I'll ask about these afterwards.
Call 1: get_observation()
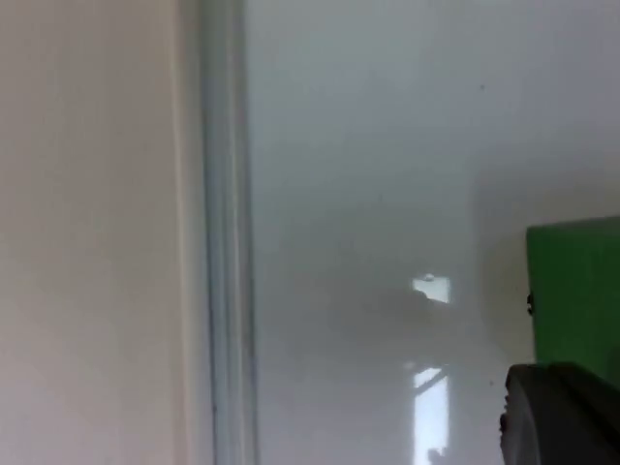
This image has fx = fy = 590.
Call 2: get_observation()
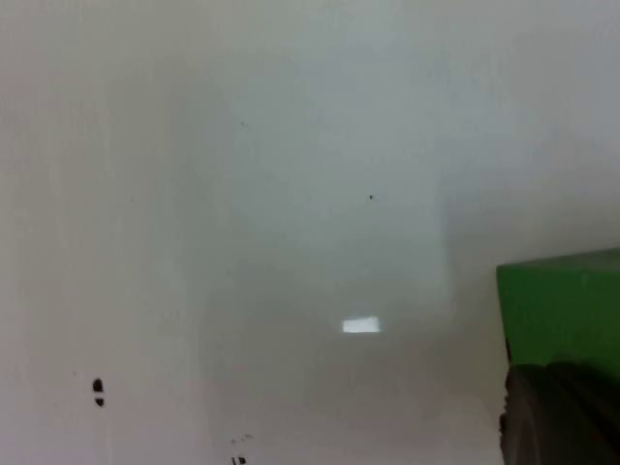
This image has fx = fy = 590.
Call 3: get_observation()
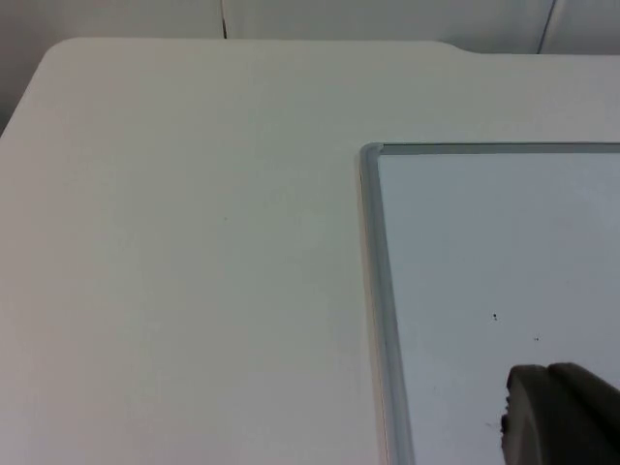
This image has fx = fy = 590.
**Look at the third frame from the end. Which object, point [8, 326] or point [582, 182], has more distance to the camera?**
point [582, 182]

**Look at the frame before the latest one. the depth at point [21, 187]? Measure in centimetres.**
13.1

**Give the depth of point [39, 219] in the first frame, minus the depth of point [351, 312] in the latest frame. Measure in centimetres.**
-31.9

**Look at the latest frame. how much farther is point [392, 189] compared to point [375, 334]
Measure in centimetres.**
10.8

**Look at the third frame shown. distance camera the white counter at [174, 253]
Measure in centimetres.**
50.4

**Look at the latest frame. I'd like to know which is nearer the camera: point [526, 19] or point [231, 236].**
point [231, 236]

